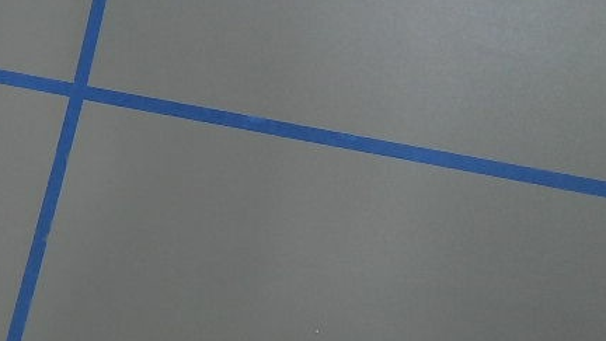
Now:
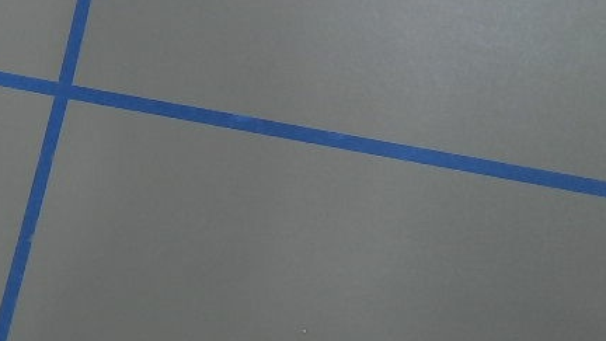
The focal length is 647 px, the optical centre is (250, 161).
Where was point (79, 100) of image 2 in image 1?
[93, 100]
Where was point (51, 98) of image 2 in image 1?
[66, 99]
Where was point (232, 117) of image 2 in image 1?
[245, 118]
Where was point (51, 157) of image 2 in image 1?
[66, 158]
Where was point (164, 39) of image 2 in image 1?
[179, 41]
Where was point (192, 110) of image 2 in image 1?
[206, 111]
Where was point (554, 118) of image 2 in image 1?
[568, 121]
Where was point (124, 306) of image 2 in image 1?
[138, 305]
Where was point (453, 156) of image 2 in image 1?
[466, 158]
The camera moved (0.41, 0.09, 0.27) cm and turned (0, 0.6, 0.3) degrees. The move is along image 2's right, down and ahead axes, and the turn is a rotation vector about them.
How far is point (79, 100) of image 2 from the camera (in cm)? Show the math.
Match in image 1: (93, 100)
Lens distortion: small
Corrected for the turn = (93, 100) rotated by (0, -0.6, -0.3) degrees = (85, 101)
Disparity in x = 85 - 79 = 6 px, too small to triangulate
Estimated depth ≈ 44.6 cm
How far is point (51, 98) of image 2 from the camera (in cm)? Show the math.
Match in image 1: (66, 99)
Lens distortion: small
Corrected for the turn = (66, 99) rotated by (0, -0.6, -0.3) degrees = (58, 100)
Disparity in x = 58 - 51 = 7 px, too small to triangulate
Estimated depth ≈ 44.8 cm
